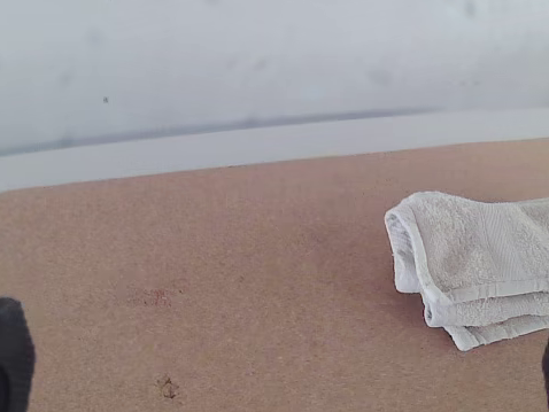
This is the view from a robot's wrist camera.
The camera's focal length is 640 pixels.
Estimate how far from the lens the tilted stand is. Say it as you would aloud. Not in frame
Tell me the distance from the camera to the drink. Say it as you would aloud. Not visible
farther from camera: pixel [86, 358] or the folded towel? The folded towel
